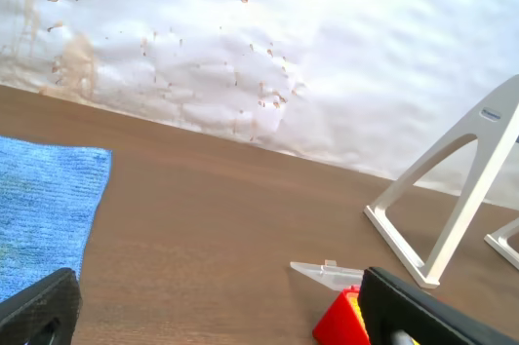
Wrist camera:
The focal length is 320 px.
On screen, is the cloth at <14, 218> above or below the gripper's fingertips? above
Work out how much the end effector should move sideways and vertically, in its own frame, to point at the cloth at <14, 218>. 20.6 cm to the left, 10.4 cm down
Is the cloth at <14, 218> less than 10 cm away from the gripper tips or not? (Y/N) N
